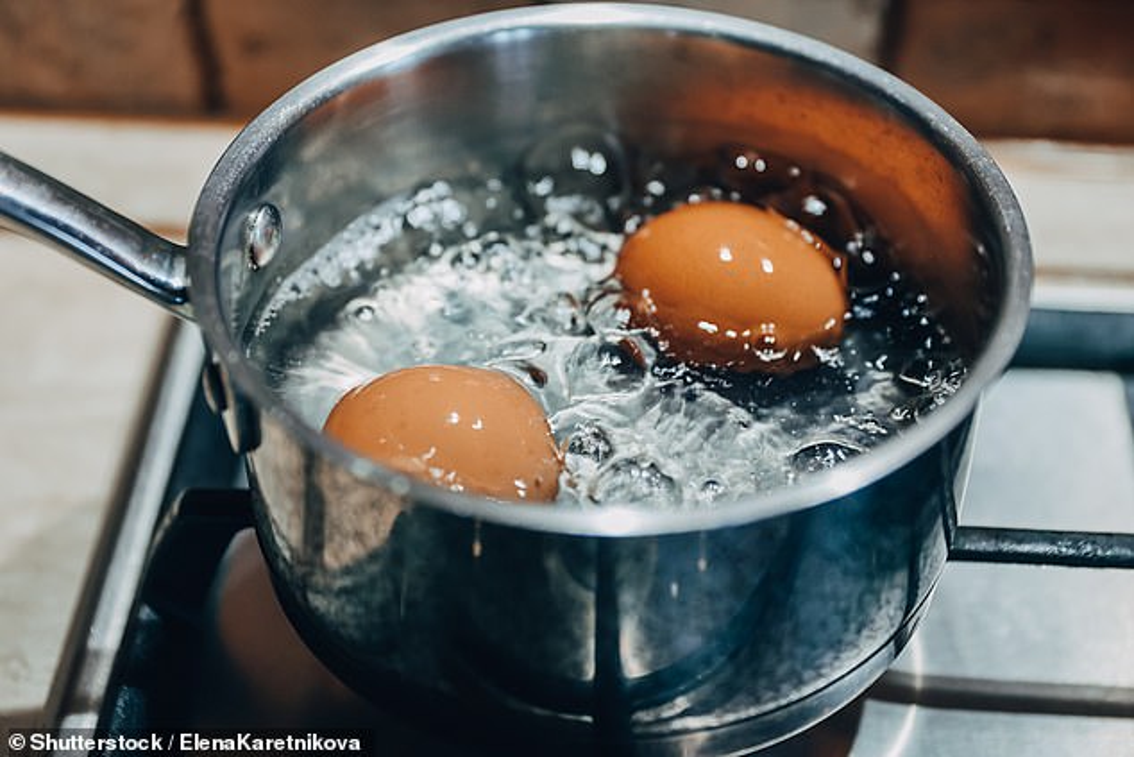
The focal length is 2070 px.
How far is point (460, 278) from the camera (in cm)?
55.5
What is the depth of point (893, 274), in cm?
54.4
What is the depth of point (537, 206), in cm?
57.3
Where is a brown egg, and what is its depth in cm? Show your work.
Pixel: (453, 430)
Opposite edges: (338, 401), (558, 457)
Size in the image = sqrt((558 - 338)^2 + (457 - 401)^2) = 227 px
Actual size ≈ 5.2 cm
Depth = focal length * actual size / size in the image = 2070 * 5.2 / 227 = 47.4 cm
